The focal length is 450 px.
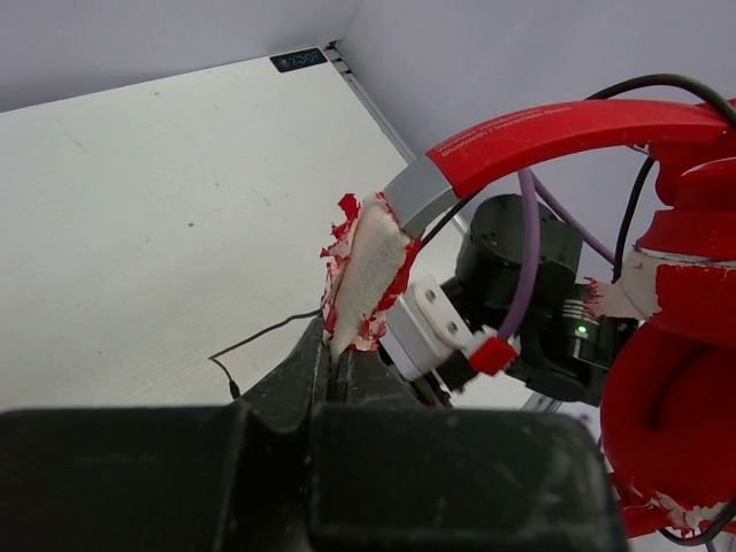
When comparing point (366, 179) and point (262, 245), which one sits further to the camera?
point (366, 179)

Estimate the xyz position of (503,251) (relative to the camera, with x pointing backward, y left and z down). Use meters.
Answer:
(-0.264, -0.084, -0.017)

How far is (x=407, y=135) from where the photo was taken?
84.8 cm

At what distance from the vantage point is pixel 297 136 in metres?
0.706

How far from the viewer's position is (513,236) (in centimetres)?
27.0

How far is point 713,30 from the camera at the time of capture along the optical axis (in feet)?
1.655

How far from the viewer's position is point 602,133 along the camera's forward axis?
0.101 metres

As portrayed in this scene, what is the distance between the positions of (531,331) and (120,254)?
45.4cm

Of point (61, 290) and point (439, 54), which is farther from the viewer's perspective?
point (439, 54)

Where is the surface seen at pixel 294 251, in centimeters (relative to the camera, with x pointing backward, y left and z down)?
(-62.6, 8.9, -4.0)

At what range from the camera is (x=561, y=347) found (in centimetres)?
30.7

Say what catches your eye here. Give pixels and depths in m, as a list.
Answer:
- red headband (552,131): 0.102 m
- earcup (679,427): 0.137 m

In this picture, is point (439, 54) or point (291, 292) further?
point (439, 54)

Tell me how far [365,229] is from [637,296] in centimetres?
8.6

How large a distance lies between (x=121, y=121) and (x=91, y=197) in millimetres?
121

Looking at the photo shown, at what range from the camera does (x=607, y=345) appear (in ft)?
0.988

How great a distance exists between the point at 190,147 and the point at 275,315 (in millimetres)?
260

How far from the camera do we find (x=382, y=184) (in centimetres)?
74.5
